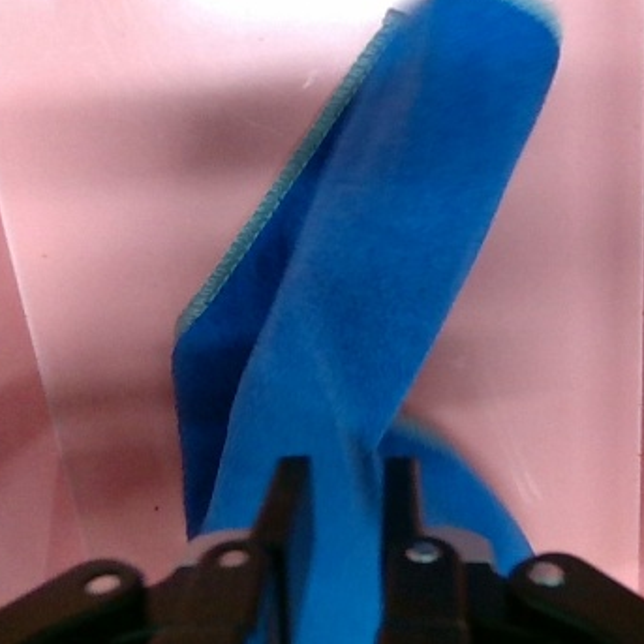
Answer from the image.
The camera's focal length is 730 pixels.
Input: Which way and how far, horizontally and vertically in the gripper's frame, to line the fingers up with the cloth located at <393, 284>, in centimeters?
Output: 1.0cm to the right, 4.3cm up.
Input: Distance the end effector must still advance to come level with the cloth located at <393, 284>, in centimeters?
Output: About 2.9cm.
